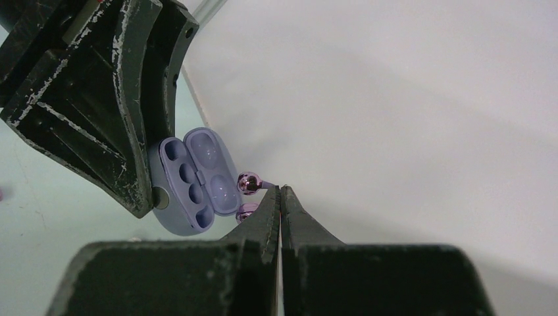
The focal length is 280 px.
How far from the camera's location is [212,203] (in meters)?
0.185

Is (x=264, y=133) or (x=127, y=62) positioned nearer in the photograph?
(x=127, y=62)

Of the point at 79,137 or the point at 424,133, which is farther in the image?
the point at 424,133

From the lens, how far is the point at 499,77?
0.467 meters

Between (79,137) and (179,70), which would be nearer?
(79,137)

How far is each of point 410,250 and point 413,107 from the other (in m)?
0.556

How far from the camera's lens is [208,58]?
781mm

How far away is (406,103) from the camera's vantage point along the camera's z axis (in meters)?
0.534

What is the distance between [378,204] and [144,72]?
0.510 m

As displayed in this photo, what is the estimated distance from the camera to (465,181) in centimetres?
49.6

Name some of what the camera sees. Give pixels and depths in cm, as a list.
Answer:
- shiny earbud [248, 183]: 14.8 cm

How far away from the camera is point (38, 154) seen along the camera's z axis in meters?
0.436

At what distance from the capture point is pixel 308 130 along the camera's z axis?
2.091 feet

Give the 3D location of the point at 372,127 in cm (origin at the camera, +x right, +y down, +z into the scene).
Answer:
(18.3, -6.4, 56.6)

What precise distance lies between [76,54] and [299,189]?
55.7 centimetres

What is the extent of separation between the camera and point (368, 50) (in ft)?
1.839

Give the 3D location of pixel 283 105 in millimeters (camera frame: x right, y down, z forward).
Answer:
(5, -126, 668)

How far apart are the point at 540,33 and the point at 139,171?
60.3 cm
